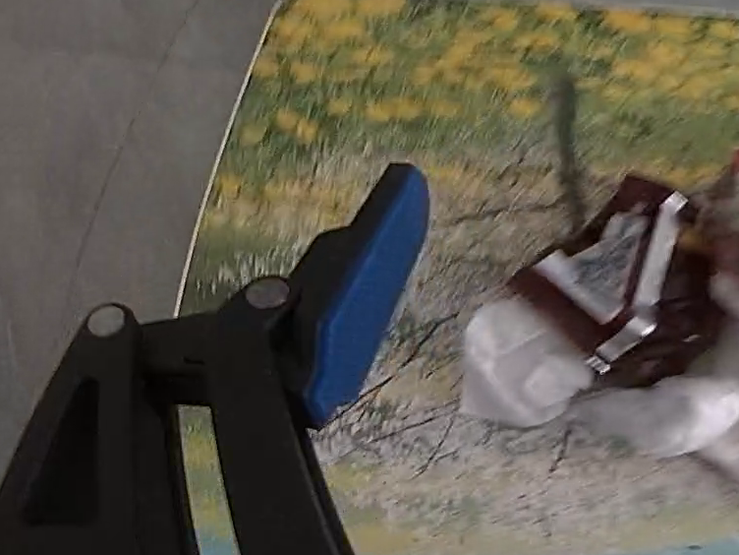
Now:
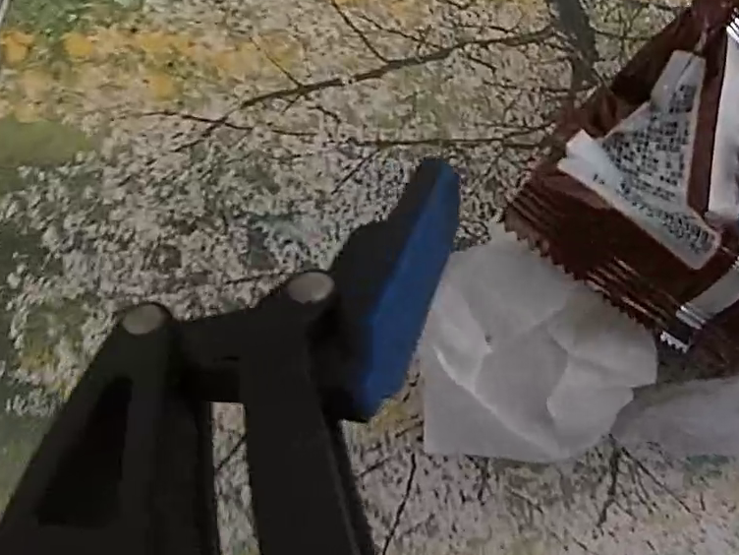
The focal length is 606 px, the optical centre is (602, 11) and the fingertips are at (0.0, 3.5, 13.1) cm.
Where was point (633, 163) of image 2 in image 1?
[594, 274]
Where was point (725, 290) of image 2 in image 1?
[626, 339]
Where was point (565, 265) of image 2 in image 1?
[542, 312]
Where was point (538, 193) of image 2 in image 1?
[525, 274]
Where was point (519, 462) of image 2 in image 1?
[511, 425]
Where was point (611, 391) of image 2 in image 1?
[563, 385]
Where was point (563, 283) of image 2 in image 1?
[542, 322]
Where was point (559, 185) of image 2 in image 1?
[536, 272]
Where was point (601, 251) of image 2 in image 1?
[559, 309]
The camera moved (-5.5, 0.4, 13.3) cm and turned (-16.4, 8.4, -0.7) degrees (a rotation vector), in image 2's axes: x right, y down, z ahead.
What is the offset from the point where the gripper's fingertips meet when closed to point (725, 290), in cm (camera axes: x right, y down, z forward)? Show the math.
Match in image 1: (626, 339)
Lens distortion: large, but it has little effect on this depth
Without the rotation = (626, 339) rotated by (16.4, -8.4, 0.7) degrees = (536, 141)
Parallax in x = 536 - 725 = -189 px
Pixels from centre = 536 - 602 = -66 px
Depth = (focal length * move right - pixels from centre * move ahead) / parallax = (606 * (-5.5) - (-66) * 13.3) / (-189) = (-3333 - (-877.8)) / (-189) = -2455.2 / (-189) = 13.0 cm
Right of the camera ~ 2.9 cm
Down from the camera ~ 6.6 cm
From the fingertips = (right, down, depth) - fingertips = (2.9, 6.6, 13.0) - (0.0, 3.5, 13.1) = (2.9, 3.1, -0.1) cm
Would closing now pinch that exact spot? no
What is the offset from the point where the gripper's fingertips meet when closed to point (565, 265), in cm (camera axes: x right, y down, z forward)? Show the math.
Match in image 1: (542, 312)
Lens distortion: too large to triangulate
Depth ~ 11.1 cm
Right of the camera ~ -0.7 cm
Down from the camera ~ 5.0 cm
From the fingertips = (right, down, depth) - fingertips = (-0.7, 5.0, 11.1) - (0.0, 3.5, 13.1) = (-0.7, 1.5, -2.0) cm
Would closing now pinch that exact spot? yes
